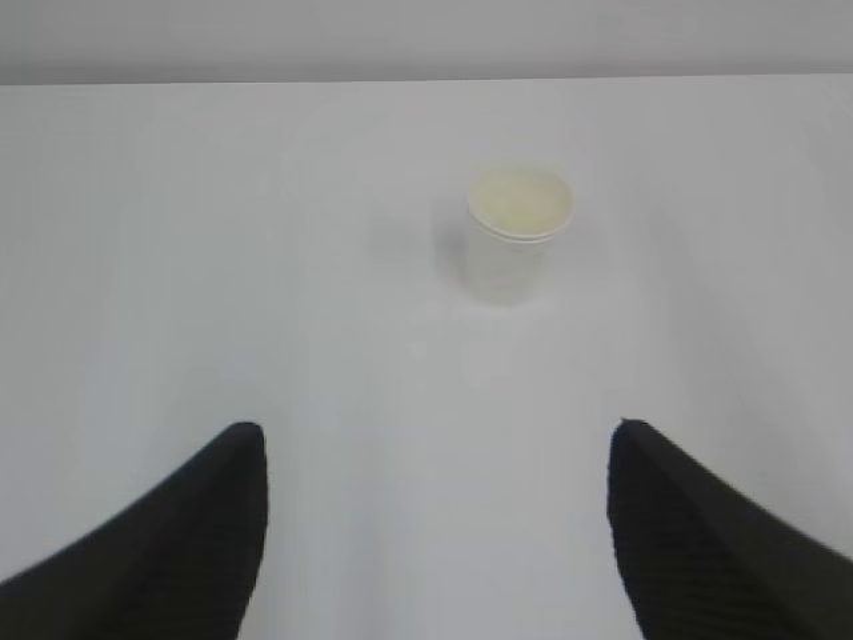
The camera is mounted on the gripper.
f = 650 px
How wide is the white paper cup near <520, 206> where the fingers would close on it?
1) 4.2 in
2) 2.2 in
2
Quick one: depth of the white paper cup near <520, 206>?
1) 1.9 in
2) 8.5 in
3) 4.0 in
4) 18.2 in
4
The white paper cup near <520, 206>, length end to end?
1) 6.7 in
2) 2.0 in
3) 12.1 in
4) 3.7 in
4
